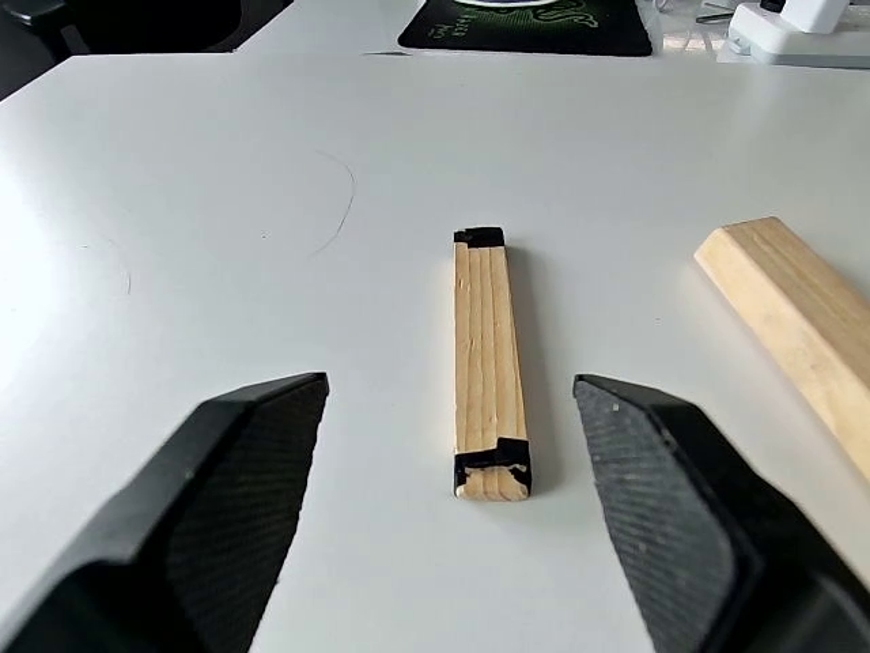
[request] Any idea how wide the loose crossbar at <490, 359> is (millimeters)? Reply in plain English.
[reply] The loose crossbar at <490, 359> is approximately 24 millimetres in width.
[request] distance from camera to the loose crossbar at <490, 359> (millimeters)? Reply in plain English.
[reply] The loose crossbar at <490, 359> sits 153 millimetres from the camera.
